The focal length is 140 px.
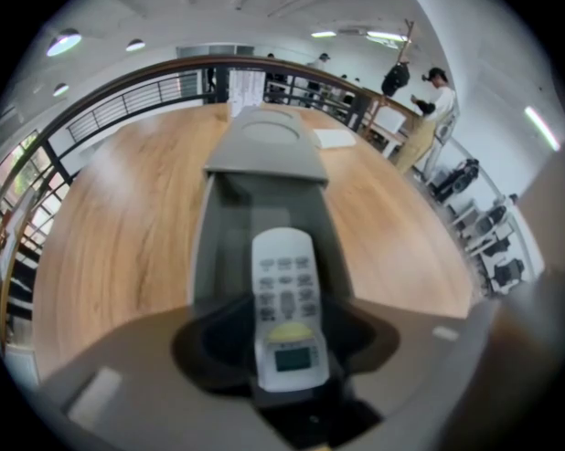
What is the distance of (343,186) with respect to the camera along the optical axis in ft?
0.771

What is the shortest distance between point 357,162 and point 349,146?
0.321 ft

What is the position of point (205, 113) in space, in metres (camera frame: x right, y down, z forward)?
(-0.259, -0.373, 0.353)

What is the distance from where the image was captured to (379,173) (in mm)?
304

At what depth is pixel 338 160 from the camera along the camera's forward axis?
11.32 inches

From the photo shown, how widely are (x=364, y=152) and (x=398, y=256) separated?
1.106 ft

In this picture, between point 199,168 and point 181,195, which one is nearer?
point 181,195

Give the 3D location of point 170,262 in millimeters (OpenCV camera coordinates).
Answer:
(-123, 41, 126)

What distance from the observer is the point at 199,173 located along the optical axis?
19.7cm

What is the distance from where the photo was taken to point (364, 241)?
17.7 centimetres

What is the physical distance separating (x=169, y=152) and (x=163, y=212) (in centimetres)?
16.4

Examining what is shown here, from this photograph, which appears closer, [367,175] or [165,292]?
[165,292]

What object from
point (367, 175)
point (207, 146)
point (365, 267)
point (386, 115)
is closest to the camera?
point (365, 267)

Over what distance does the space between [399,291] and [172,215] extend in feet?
1.051

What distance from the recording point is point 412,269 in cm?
16.4

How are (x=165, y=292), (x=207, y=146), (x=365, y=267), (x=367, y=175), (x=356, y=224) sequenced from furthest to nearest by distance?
(x=367, y=175), (x=207, y=146), (x=356, y=224), (x=365, y=267), (x=165, y=292)

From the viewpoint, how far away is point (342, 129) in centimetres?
45.5

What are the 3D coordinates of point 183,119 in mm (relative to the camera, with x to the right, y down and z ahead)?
(-318, -339, 322)

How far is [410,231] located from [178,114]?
754mm

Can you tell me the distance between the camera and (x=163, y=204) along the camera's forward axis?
15.9cm

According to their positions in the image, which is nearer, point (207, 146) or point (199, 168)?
point (199, 168)

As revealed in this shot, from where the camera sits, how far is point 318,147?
30.1cm

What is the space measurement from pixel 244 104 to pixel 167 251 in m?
0.393
